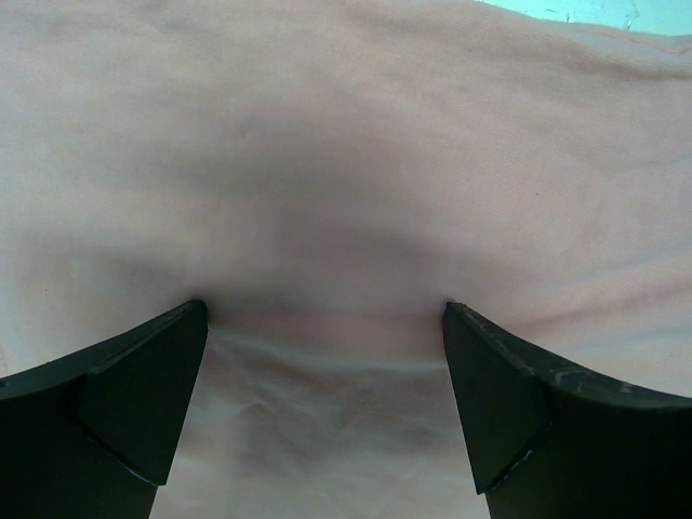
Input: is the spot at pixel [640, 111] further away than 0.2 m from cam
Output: no
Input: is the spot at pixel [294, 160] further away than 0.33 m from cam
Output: no
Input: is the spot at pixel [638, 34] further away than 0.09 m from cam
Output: yes
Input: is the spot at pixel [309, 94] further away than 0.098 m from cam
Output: yes
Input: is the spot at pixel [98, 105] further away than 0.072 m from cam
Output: yes
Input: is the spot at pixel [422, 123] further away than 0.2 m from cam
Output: no
